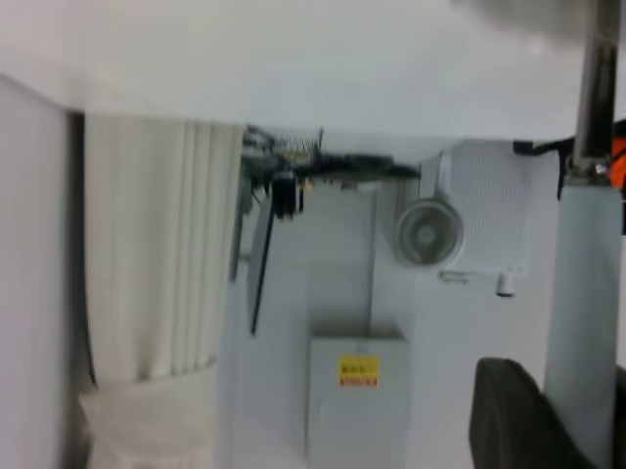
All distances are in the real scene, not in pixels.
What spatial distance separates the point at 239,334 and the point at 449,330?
70.2 cm

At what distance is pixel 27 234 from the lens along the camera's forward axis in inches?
23.23

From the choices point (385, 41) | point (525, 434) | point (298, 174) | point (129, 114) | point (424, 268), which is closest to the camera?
point (525, 434)

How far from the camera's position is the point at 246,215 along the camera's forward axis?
1.579m

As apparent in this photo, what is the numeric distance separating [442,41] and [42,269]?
1.518 ft

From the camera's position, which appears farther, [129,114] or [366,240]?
[366,240]

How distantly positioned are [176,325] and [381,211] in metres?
1.348

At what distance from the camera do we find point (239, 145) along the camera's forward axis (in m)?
0.755

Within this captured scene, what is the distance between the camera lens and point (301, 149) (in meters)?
1.164

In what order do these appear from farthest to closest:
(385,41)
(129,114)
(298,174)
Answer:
(298,174), (129,114), (385,41)

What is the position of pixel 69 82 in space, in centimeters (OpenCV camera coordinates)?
(-21.4, -14.2, 54.1)

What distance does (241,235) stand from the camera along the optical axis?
64.53 inches

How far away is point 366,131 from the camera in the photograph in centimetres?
68.1

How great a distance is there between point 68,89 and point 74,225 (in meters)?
0.185

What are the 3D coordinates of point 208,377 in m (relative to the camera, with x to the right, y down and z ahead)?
(-0.121, 0.168, 0.727)

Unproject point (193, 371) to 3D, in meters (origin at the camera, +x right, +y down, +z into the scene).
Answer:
(-0.136, 0.157, 0.709)

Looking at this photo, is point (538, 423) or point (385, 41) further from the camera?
point (385, 41)

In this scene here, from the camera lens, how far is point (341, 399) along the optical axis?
194.8 cm

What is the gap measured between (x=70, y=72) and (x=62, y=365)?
34.3 cm

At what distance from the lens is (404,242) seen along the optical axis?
1.843 meters

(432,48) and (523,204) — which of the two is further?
(523,204)

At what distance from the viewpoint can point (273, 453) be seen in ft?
6.478

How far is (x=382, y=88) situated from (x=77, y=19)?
0.236 m
